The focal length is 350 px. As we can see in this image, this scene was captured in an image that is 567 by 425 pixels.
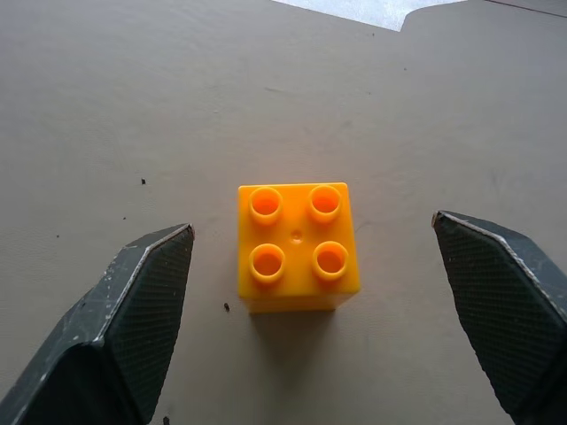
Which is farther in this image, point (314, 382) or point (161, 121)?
point (161, 121)

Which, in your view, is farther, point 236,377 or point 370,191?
point 370,191

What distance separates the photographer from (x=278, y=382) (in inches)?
4.23

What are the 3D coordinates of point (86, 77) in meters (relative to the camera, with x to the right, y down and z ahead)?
(-0.086, -0.059, 0.152)

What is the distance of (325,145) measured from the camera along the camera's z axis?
5.56 inches

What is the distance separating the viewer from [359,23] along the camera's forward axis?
16.7 centimetres

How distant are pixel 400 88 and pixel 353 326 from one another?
0.337 feet

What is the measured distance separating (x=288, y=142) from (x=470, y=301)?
0.088 meters

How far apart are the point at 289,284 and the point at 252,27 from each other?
0.432 ft

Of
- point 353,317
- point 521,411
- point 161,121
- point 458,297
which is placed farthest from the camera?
point 161,121

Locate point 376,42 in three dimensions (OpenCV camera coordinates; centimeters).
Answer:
(4.4, -8.0, 16.2)

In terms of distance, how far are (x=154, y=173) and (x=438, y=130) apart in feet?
0.376

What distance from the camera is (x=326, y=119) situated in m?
0.145

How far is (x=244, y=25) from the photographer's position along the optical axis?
0.166 meters

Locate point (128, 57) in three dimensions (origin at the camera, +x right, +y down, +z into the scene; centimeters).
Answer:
(-6.9, -7.1, 15.7)

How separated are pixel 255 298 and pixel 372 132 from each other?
0.291ft

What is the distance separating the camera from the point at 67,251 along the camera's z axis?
119 millimetres

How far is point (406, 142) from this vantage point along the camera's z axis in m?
0.141

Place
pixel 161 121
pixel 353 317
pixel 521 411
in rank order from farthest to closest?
pixel 161 121
pixel 353 317
pixel 521 411

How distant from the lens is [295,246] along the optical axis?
9.4 cm

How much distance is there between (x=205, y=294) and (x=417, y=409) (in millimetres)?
74

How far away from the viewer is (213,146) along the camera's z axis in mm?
139

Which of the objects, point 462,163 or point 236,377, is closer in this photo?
point 236,377
